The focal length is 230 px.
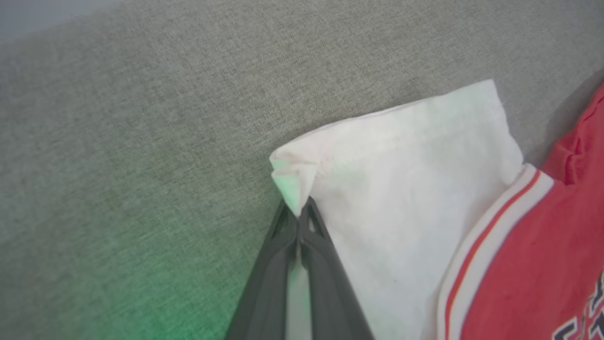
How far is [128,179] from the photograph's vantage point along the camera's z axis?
0.305 ft

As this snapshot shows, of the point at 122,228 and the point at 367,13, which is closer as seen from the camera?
the point at 122,228

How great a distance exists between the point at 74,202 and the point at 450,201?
0.169 m

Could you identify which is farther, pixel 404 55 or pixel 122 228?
pixel 404 55

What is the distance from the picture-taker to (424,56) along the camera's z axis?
13.7 cm

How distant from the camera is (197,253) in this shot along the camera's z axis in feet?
0.305

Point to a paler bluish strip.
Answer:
[38,14]

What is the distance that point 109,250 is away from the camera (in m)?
0.087

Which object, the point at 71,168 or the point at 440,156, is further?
the point at 440,156

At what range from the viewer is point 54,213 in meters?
0.085

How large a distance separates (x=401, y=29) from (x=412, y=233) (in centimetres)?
11.9

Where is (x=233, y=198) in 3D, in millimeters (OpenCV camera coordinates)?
(-30, 16, 99)

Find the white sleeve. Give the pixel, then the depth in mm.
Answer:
(406, 189), 111 mm

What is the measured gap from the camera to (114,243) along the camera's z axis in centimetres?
8.7

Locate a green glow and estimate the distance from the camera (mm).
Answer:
(155, 302), 89 mm

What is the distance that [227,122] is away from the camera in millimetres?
106

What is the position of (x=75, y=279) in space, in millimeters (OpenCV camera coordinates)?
(-87, 45, 82)

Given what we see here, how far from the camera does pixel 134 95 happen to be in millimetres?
101

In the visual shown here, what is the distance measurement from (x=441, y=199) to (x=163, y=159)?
5.20 inches

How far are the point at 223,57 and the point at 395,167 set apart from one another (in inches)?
3.90
